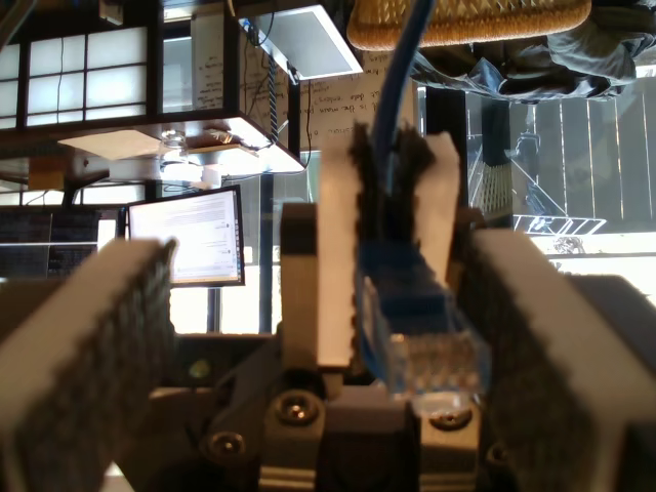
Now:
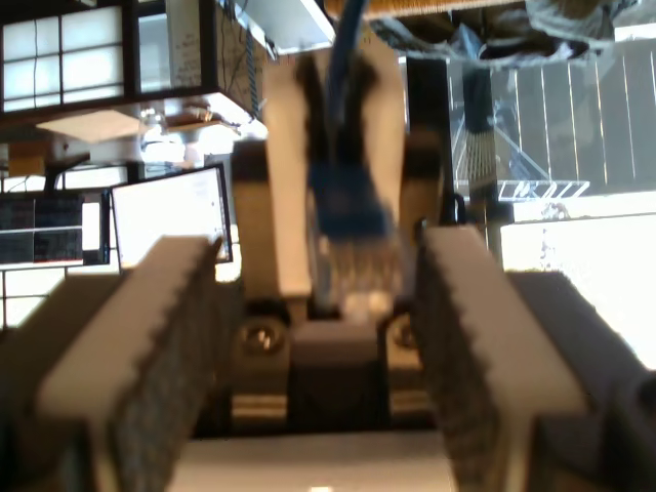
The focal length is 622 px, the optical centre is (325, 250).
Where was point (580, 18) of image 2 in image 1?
[602, 56]
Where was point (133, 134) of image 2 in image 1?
[153, 154]
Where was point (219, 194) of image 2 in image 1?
[235, 216]
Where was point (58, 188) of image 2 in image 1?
[76, 203]
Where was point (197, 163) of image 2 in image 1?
[214, 184]
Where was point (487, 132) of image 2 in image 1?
[504, 165]
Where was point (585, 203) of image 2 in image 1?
[601, 240]
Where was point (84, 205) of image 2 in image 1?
[100, 221]
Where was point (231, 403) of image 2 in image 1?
[259, 473]
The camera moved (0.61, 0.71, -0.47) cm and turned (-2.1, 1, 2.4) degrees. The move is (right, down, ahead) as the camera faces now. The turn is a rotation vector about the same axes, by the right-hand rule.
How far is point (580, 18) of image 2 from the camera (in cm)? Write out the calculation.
In image 1: (602, 56)
Lens distortion: small
Corrected for the turn = (602, 56) rotated by (2.1, -1, -2.4) degrees = (584, 21)
Disparity in x = 584 − 580 = 4 px, too small to triangulate
Estimated depth ≈ 175.7 cm
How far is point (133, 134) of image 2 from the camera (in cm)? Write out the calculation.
In image 1: (153, 154)
Lens distortion: small
Corrected for the turn = (153, 154) rotated by (2.1, -1, -2.4) degrees = (136, 138)
Disparity in y = 138 − 134 = 4 px, too small to triangulate
Estimated depth ≈ 197.0 cm
